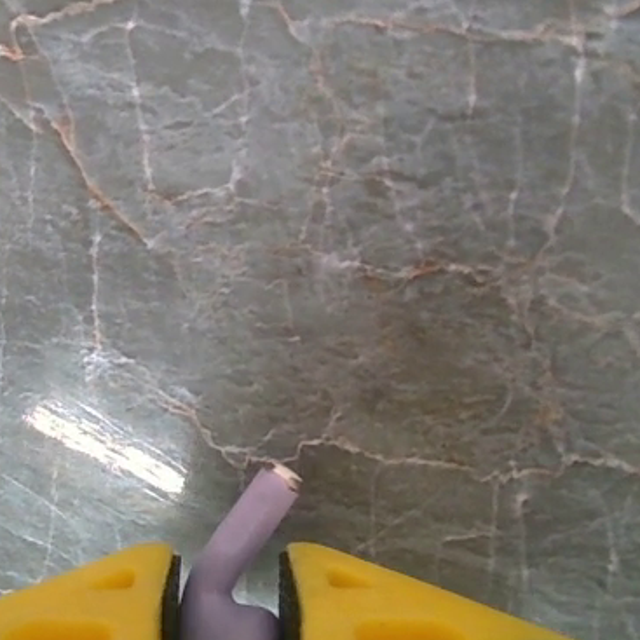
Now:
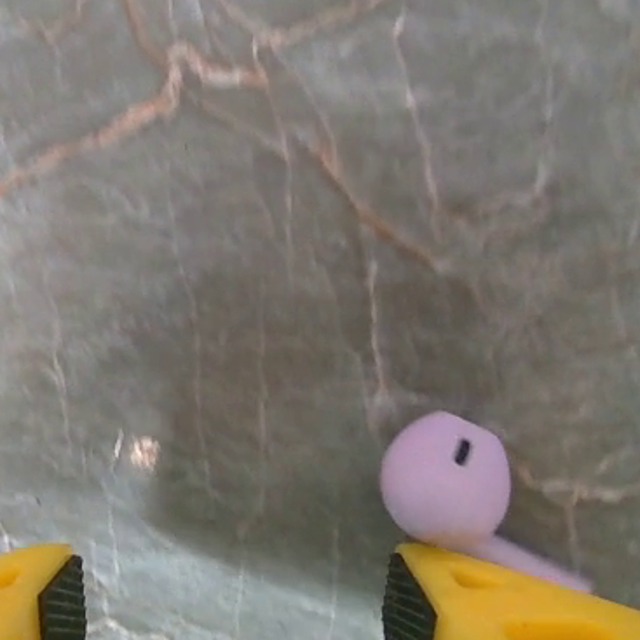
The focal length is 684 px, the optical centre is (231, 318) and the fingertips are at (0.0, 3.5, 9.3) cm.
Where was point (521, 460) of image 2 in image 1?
[206, 424]
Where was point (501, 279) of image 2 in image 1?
[198, 262]
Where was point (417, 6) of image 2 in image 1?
[146, 8]
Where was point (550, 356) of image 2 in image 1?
[232, 335]
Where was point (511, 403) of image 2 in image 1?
[201, 373]
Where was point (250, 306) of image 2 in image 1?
out of view
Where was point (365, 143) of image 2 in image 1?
[97, 126]
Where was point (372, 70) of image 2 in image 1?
[107, 60]
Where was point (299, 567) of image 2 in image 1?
[23, 501]
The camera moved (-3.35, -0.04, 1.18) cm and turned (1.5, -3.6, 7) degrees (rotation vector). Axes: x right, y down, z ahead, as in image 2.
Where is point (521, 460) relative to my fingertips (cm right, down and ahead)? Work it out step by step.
Match in image 1: (206, 424)
Lens distortion: small
Corrected for the turn = (206, 424) rotated by (-1.5, 3.6, -7) degrees = (263, 442)
Shift in x = 263 - 521 = -258 px
Pixels from centre = 263 - 231 = 32 px
Depth = (focal length · move right - pixels from centre · move ahead) / shift = (684 · (-3.35) - 32 · 1.18) / (-258) = (-2291.4 - 37.76) / (-258) = -2329.16 / (-258) = 9.0 cm
Right of the camera = (x - centre x) · depth / focal length = (521 - 231) · 9.0 / 684 = 3.8 cm
Down from the camera = (y - centre y) · depth / focal length = (460 - 318) · 9.0 / 684 = 1.9 cm
From the fingertips = (right, down, depth) - fingertips = (3.8, 1.9, 9.0) - (0.0, 3.5, 9.3) = (3.8, -1.6, -0.3) cm
Would closing now pinch that exact spot? maybe
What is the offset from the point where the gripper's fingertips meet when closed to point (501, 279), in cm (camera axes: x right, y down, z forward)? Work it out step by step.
Match in image 1: (198, 262)
Lens distortion: small
Corrected for the turn = (198, 262) rotated by (-1.5, 3.6, -7) degrees = (235, 282)
Shift in x = 235 - 501 = -266 px
Pixels from centre = 235 - 231 = 4 px
Depth = (focal length · move right - pixels from centre · move ahead) / shift = (684 · (-3.35) - 4 · 1.18) / (-266) = (-2291.4 - 4.72) / (-266) = -2296.12 / (-266) = 8.6 cm
Right of the camera = (x - centre x) · depth / focal length = (501 - 231) · 8.6 / 684 = 3.4 cm
Down from the camera = (y - centre y) · depth / focal length = (279 - 318) · 8.6 / 684 = -0.5 cm
From the fingertips = (right, down, depth) - fingertips = (3.4, -0.5, 8.6) - (0.0, 3.5, 9.3) = (3.4, -4.0, -0.7) cm
Would closing now pinch that exact spot? no
